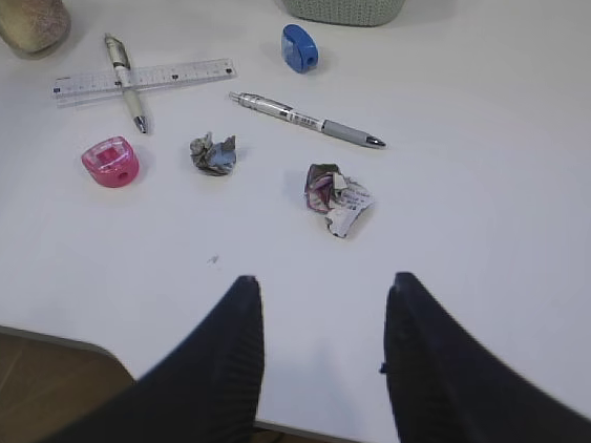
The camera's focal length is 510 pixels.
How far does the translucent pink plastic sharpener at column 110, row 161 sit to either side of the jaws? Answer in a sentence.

The TCP must translate sideways to align with the translucent pink plastic sharpener at column 110, row 161, by 162 millimetres left.

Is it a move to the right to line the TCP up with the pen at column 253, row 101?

No.

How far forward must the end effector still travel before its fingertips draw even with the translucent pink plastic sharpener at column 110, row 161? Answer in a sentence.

Only counting the approach direction, the translucent pink plastic sharpener at column 110, row 161 is forward of the fingertip plane by 284 millimetres.

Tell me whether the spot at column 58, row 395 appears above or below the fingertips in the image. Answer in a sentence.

The spot at column 58, row 395 appears below the fingertips in the image.

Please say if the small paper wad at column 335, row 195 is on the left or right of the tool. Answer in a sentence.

Compared with the jaws, the small paper wad at column 335, row 195 is off to the right.

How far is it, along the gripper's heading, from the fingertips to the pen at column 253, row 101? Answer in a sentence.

Ignoring sideways offset, the pen at column 253, row 101 is ahead of the fingertips along the gripper's axis by 350 millimetres.

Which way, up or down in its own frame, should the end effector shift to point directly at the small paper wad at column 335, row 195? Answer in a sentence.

In the gripper's own frame, the vertical direction toward the small paper wad at column 335, row 195 is down.

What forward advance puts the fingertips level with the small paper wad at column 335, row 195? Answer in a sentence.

Projected onto the approach axis, the distance from the fingertips to the small paper wad at column 335, row 195 comes to 249 millimetres.

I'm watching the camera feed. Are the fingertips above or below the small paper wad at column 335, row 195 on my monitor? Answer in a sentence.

In the photo, the fingertips are below the small paper wad at column 335, row 195.

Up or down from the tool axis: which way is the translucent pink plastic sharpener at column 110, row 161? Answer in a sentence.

For pointing at the translucent pink plastic sharpener at column 110, row 161, the required vertical shift in the gripper's frame is down.

